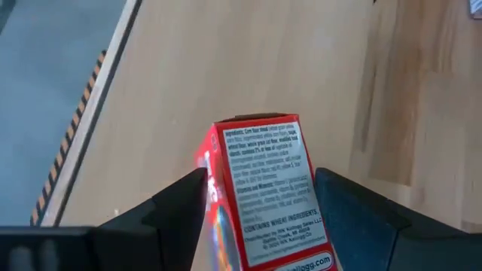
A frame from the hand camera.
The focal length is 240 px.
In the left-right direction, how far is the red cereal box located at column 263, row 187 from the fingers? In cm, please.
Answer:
left 0.2 centimeters
